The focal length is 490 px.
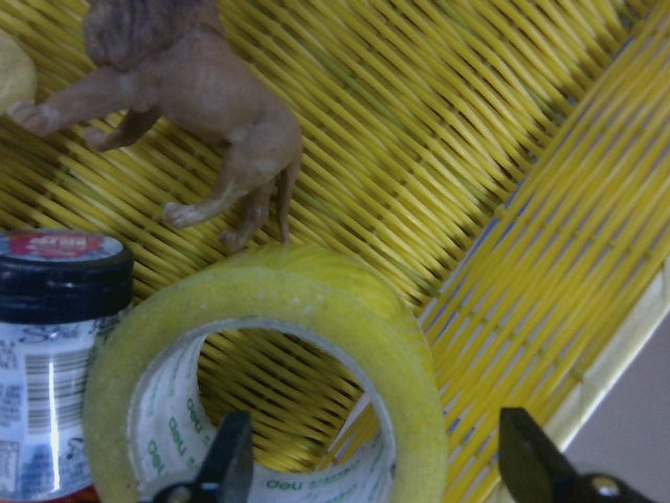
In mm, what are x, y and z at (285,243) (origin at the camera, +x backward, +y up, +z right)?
(-186, 4, -20)

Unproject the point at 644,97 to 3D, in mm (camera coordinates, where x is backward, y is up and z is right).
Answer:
(-176, 57, 112)

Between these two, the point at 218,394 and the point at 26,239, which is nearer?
the point at 26,239

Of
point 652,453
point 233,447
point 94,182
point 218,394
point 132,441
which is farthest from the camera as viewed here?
point 652,453

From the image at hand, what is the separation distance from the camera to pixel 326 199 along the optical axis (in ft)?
0.628

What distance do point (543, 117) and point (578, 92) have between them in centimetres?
1.7

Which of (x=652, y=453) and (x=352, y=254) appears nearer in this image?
(x=352, y=254)

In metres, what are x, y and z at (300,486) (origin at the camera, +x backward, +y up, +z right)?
(-0.183, -0.088, -0.013)

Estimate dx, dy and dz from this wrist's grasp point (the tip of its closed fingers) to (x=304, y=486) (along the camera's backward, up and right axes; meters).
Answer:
(-0.022, -0.030, -0.024)

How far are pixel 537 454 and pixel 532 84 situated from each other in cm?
13.8

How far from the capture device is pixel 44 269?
0.140 metres

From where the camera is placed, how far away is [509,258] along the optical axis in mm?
192

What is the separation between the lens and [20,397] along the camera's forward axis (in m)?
0.144

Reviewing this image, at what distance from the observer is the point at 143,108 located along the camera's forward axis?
0.142m

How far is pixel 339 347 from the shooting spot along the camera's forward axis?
0.441ft

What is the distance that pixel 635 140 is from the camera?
0.564ft

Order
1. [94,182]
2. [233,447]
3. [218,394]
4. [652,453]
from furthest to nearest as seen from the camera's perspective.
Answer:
[652,453] → [218,394] → [94,182] → [233,447]

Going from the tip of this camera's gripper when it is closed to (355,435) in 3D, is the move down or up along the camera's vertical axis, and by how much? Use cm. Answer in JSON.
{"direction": "down", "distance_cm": 1.9}

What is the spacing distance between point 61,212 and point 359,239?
0.112m

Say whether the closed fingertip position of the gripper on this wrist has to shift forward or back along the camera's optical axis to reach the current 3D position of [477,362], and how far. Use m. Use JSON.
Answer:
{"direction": "forward", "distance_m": 0.021}

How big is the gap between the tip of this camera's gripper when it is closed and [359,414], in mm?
54

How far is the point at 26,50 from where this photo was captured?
16.2 centimetres

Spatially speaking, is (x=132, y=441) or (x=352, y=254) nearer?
(x=132, y=441)

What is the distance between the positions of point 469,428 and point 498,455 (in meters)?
0.025

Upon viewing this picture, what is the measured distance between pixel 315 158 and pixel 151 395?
102 millimetres

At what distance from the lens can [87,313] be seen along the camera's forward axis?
148mm

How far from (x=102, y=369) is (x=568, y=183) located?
0.575 ft
